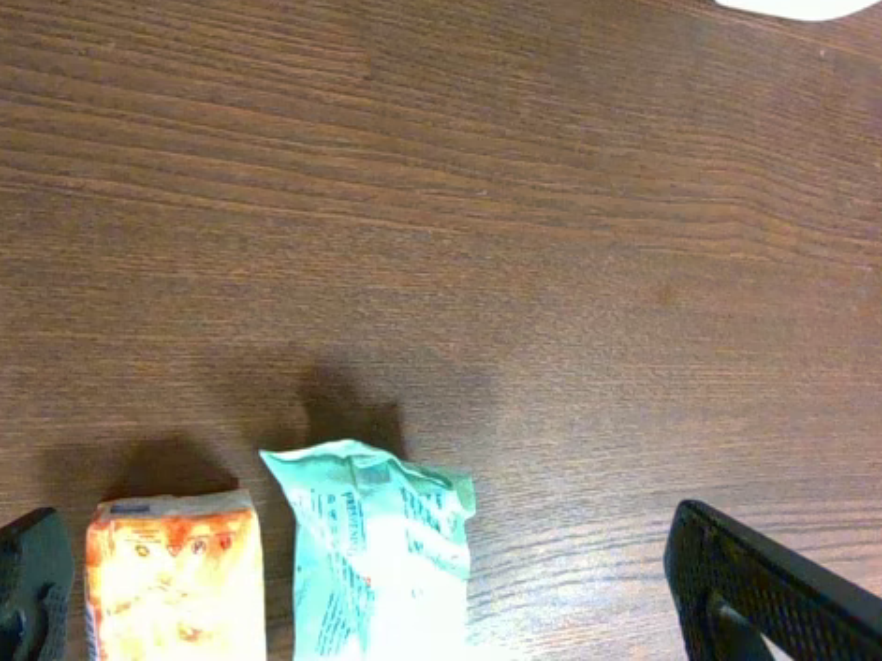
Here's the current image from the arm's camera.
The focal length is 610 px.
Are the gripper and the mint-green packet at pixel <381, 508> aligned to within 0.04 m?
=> No.
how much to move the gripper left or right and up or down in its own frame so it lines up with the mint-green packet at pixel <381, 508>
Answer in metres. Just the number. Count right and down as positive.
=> [0.003, 0.065]
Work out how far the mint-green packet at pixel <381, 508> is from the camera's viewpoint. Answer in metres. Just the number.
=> 0.192
